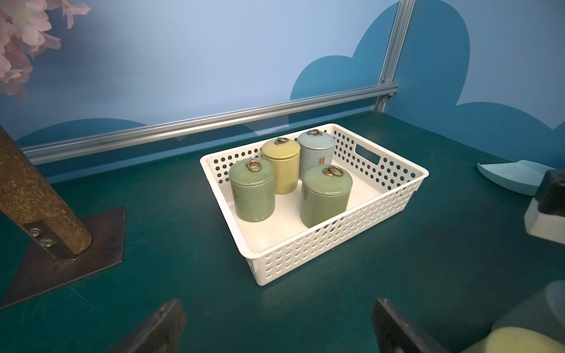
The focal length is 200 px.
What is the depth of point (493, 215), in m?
0.355
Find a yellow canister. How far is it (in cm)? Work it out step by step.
Position in the image: (279, 150)
Opposite edges: (276, 138), (294, 189)
Size in the image = √((294 − 276)² + (189 − 138)²) = 54 px
Real size ≈ 10.3 cm
Depth = focal length × real size / size in the image = 200 × 10.3 / 54 = 38.1 cm
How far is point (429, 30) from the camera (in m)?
0.598
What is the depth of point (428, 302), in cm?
25.0
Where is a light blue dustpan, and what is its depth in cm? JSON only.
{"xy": [511, 174], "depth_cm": 44.2}
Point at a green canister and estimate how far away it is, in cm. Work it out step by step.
Position in the image: (252, 173)
Opposite edges: (251, 158), (252, 221)
Size in the image = √((252 − 251)² + (221 − 158)²) = 63 px
Real size ≈ 10.3 cm
Depth = focal length × real size / size in the image = 200 × 10.3 / 63 = 32.7 cm
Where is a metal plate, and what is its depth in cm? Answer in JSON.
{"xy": [104, 224], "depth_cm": 34.9}
